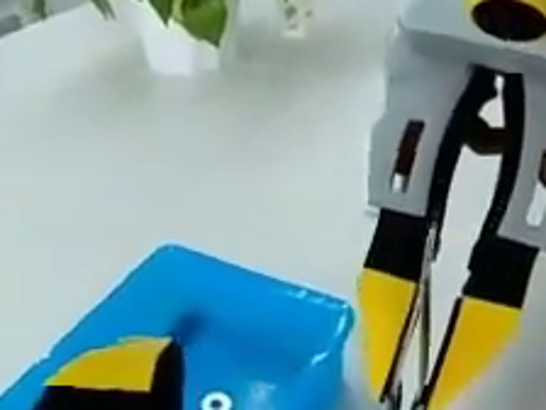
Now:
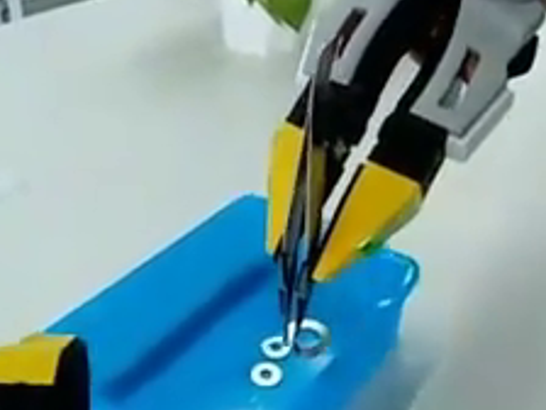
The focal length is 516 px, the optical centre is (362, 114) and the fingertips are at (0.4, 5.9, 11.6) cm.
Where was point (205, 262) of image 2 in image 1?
[139, 319]
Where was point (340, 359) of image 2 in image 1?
out of view
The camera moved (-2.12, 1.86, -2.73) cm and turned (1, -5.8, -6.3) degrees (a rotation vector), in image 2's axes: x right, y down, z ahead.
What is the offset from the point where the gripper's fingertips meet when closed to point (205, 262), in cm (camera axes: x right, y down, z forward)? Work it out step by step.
In image 1: (139, 319)
Lens distortion: too large to triangulate
Depth by eye ~ 28.5 cm
Right of the camera ~ -9.2 cm
Down from the camera ~ 8.7 cm
Offset = (right, down, depth) - fingertips = (-9.2, 8.7, 28.5) - (0.4, 5.9, 11.6) = (-9.6, 2.8, 16.9) cm
Would closing now pinch that exact spot? no
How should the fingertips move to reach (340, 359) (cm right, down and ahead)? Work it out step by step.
In image 1: out of view, so can't triangulate
Depth by eye ~ 20.3 cm
Right of the camera ~ -1.0 cm
Down from the camera ~ 10.5 cm
Offset = (right, down, depth) - fingertips = (-1.0, 10.5, 20.3) - (0.4, 5.9, 11.6) = (-1.4, 4.6, 8.7) cm
Would closing now pinch that exact spot? no
